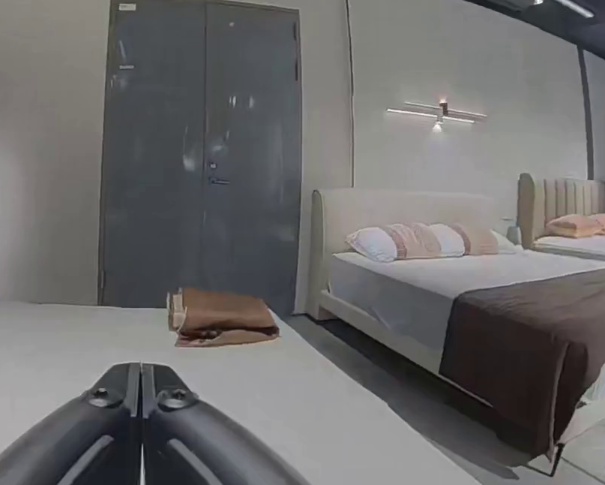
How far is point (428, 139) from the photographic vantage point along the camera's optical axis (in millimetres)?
3606

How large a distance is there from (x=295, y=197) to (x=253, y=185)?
0.333m

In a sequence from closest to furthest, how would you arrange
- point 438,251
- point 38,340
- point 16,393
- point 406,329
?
point 16,393
point 38,340
point 406,329
point 438,251

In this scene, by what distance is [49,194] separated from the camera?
2.457 metres

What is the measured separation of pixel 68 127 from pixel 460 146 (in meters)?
3.286

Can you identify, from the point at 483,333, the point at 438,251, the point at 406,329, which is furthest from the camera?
the point at 438,251

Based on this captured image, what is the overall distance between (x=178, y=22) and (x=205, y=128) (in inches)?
31.69

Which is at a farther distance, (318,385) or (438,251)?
(438,251)

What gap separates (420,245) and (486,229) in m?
0.805

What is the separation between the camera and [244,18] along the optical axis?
287.5 centimetres

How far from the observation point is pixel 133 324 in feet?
3.646

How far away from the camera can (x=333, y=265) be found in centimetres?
301.7

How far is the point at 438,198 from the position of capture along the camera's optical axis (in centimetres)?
348.5

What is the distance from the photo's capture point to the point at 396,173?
3.506 m

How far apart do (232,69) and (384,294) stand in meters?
1.849

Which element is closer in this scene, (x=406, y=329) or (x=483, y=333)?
(x=483, y=333)

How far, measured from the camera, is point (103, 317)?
1.144 metres

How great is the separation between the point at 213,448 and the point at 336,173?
327.5 cm

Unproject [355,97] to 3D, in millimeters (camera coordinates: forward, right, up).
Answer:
(3291, 465, 1114)

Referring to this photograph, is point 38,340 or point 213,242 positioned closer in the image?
point 38,340

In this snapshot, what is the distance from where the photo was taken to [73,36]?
238.7 cm

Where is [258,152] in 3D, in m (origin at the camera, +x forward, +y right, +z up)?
(3.030, -0.307, 0.641)

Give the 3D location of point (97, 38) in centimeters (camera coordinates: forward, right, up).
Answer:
(245.9, -135.4, 141.5)
